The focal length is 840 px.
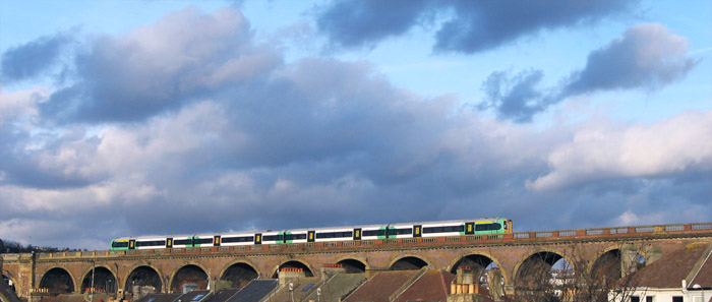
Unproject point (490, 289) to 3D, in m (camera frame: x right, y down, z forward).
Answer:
(9.96, 10.22, 62.31)

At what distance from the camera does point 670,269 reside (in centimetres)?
6172

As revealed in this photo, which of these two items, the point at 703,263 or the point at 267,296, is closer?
the point at 703,263

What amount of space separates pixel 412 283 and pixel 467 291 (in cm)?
1833

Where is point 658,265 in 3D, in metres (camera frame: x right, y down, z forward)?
(22.75, 8.64, 63.41)

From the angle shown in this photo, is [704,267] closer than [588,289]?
No

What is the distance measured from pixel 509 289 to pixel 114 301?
36630mm

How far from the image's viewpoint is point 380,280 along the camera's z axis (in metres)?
72.2

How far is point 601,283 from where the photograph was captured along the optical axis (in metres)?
49.3

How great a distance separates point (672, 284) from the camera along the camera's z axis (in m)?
59.5

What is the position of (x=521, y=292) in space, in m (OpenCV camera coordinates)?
(10.80, 9.24, 55.09)

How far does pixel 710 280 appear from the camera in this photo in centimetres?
5794

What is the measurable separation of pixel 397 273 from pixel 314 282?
8.64 meters

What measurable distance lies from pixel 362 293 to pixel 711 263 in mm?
26980

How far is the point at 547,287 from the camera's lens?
163 feet

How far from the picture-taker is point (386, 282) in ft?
233

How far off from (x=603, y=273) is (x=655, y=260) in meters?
11.0

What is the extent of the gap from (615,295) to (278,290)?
32.1 metres

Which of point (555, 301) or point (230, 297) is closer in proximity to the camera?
point (555, 301)

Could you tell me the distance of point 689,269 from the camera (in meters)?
60.4

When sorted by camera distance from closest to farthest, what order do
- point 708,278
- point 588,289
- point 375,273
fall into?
point 588,289 → point 708,278 → point 375,273

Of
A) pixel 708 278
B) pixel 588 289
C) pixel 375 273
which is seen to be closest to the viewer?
pixel 588 289

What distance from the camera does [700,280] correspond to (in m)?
58.5
